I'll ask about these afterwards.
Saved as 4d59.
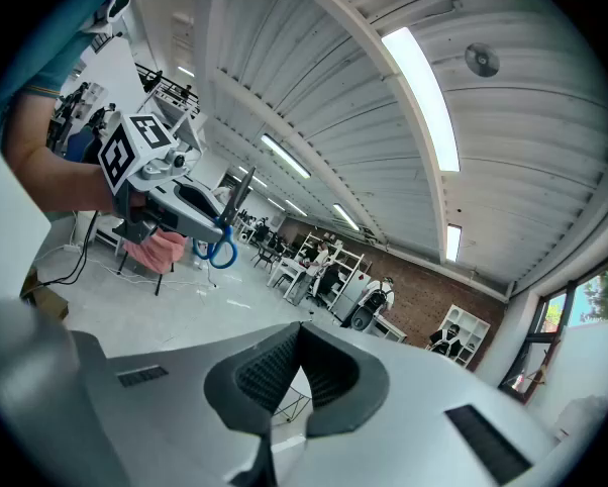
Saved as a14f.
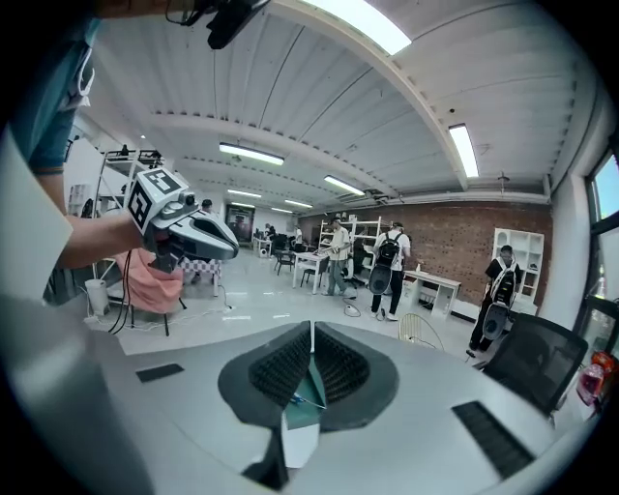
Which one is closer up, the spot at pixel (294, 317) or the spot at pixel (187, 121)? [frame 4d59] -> The spot at pixel (187, 121), I think.
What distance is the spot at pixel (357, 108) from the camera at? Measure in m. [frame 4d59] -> Around 1.44 meters.
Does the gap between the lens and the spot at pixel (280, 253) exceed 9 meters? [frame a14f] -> nope
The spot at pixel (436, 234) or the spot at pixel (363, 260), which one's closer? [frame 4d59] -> Looks like the spot at pixel (436, 234).
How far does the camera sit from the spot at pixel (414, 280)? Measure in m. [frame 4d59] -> The spot at pixel (414, 280) sits about 3.75 meters away.
